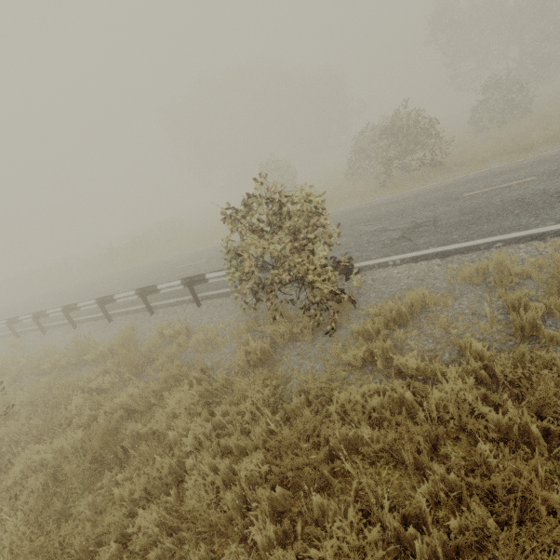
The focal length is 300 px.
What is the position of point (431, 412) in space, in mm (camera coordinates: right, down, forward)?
(1633, 1435, 3242)

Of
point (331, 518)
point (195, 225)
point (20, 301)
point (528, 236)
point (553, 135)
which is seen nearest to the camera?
point (331, 518)

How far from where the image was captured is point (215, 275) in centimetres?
848

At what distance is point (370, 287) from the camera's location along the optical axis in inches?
255

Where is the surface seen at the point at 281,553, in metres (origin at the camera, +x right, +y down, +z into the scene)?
(0.01, 2.25, 2.43)

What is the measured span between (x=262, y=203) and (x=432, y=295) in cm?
346

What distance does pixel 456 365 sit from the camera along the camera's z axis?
3595 mm

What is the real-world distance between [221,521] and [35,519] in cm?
267

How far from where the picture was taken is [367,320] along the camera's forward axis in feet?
16.0

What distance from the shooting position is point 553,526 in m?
2.37

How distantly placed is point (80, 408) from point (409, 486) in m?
5.83

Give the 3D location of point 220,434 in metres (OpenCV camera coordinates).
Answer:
(-0.88, 2.26, 4.30)

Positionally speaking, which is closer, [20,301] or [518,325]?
[518,325]

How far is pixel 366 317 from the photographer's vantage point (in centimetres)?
535

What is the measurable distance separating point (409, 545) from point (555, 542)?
105cm

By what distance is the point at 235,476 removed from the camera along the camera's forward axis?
3.43 metres

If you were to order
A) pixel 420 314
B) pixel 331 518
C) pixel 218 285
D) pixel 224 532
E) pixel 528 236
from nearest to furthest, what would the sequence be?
1. pixel 331 518
2. pixel 224 532
3. pixel 420 314
4. pixel 528 236
5. pixel 218 285

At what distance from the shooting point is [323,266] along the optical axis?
4657mm

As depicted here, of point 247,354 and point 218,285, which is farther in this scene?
point 218,285

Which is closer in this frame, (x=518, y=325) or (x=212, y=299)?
(x=518, y=325)

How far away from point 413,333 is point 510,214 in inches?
184
